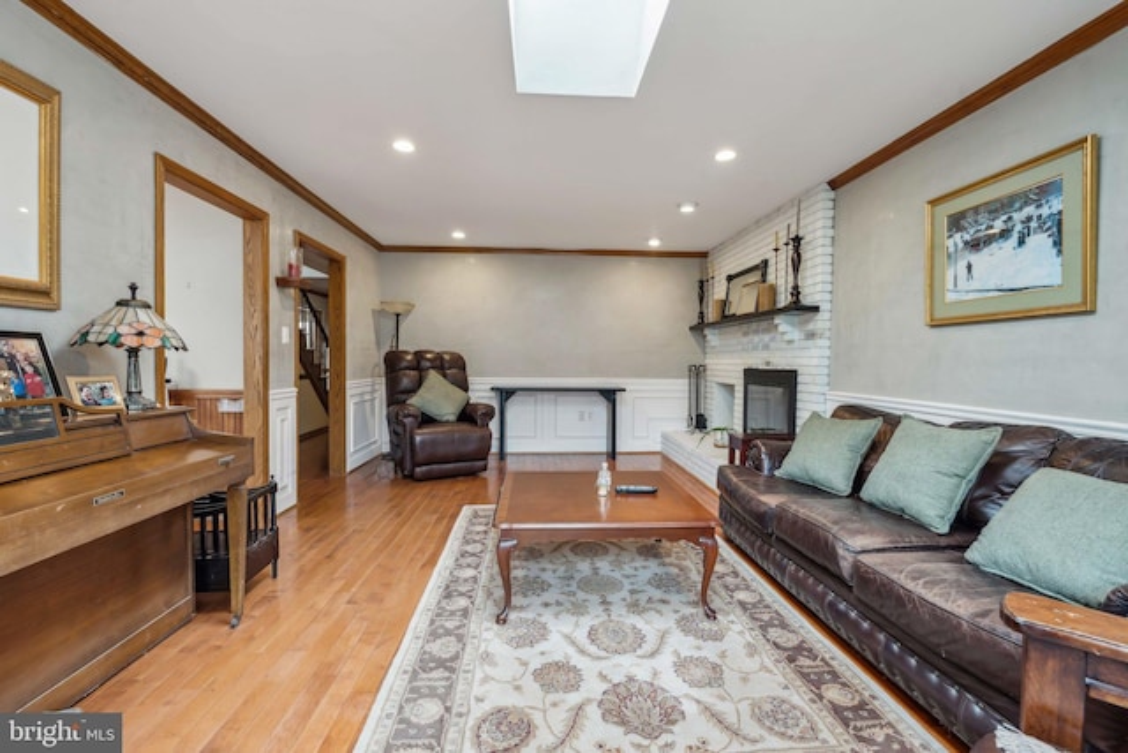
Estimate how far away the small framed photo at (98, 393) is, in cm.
188.5
